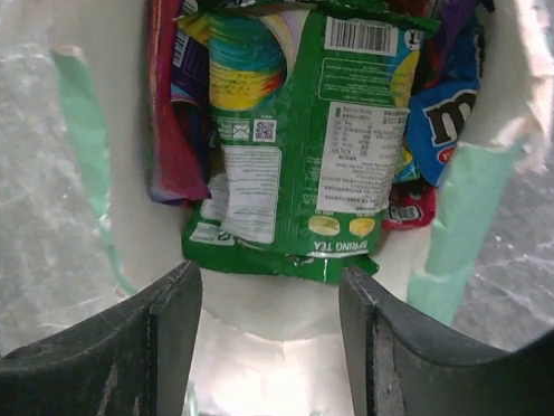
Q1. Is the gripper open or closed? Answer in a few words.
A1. It is open

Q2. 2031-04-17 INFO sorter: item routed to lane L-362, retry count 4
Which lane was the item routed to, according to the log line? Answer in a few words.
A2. Lane L-362

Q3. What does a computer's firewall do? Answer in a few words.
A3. Filters network traffic

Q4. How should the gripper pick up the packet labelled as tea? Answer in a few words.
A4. Gently, by pinching a loose edge

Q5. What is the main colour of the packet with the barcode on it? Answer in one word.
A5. Green

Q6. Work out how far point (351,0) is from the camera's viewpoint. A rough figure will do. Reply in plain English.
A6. Estimated at 24 cm.

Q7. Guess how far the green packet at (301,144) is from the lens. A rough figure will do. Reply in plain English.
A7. The depth is 24 cm.

